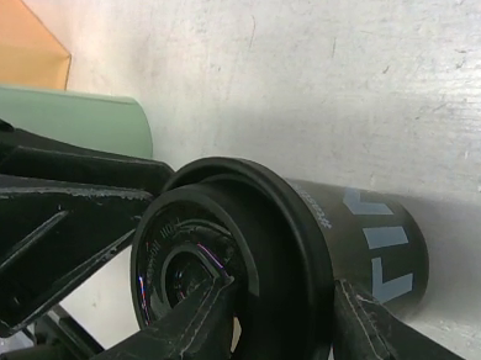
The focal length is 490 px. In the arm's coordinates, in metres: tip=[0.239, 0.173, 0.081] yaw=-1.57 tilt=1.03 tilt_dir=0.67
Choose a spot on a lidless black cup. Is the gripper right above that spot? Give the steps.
Lidless black cup: at (257, 227)
Going straight down, the gripper lands at: (395, 242)
Gap right in the picture ≈ 0.002 m
Gap up in the picture ≈ 0.015 m
Picture right, in the arm's axes = (cos(yaw), sin(yaw)) = (cos(-1.57), sin(-1.57)) = (0.001, -1.000)
Picture up, in the arm's axes = (-sin(yaw), cos(yaw)) = (1.000, 0.001)
Move = gap right × picture right + gap up × picture up = 0.002 × (0.001, -1.000) + 0.015 × (1.000, 0.001) = (0.015, -0.002) m
New position = tip + move = (0.239, 0.173) + (0.015, -0.002) = (0.254, 0.171) m
Distance to move = √(0.015² + (-0.002)²) = 0.015 m
Lined up (within 0.02 m)? 0.015 < 0.02, so yes
